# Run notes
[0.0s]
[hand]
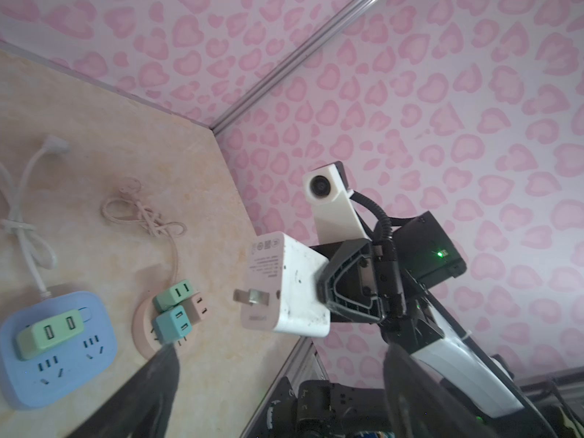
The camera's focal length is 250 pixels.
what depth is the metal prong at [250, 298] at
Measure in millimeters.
Approximately 137 mm.
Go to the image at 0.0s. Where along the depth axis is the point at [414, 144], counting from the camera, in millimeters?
Looks like 691 mm.
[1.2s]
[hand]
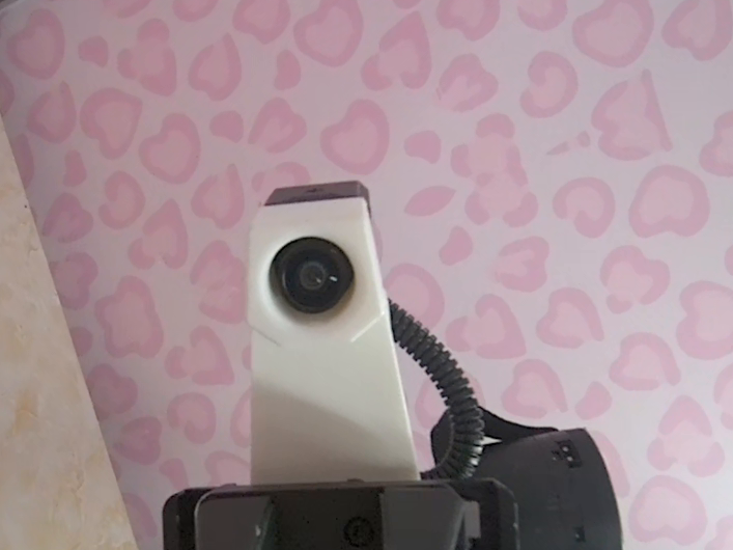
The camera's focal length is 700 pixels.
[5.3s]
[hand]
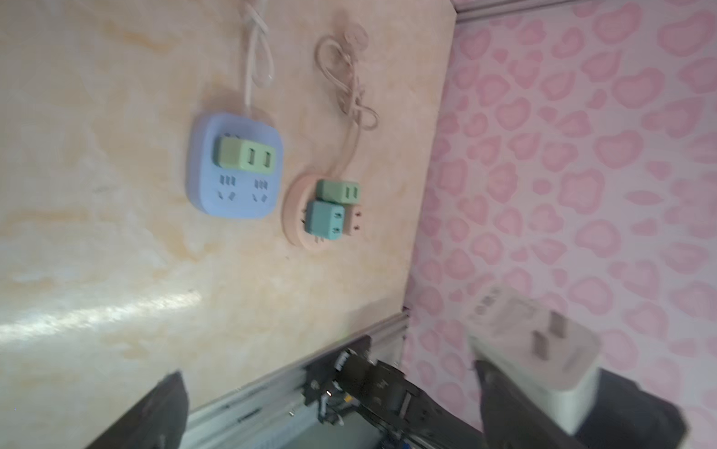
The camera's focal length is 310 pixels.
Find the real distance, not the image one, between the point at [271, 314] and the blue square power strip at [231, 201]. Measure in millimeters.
187 mm
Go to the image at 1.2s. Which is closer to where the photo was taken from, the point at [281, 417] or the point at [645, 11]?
The nearer one is the point at [281, 417].
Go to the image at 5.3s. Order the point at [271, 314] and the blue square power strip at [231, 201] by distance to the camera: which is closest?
The blue square power strip at [231, 201] sits closer.
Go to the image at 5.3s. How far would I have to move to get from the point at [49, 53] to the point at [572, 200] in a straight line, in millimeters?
832 mm or so.
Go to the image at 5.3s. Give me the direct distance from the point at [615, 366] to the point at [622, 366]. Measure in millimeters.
About 11 mm apart.
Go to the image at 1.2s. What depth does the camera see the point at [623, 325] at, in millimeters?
That's 744 mm.
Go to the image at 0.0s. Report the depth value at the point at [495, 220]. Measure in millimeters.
About 645 mm from the camera.
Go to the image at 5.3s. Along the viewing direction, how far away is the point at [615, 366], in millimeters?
The camera is 655 mm from the point at [615, 366].
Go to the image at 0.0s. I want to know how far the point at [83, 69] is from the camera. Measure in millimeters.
The point at [83, 69] sits about 482 mm away.
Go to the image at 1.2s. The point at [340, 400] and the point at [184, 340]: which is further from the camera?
I think the point at [184, 340].
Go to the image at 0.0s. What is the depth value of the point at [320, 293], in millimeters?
It's 164 mm away.
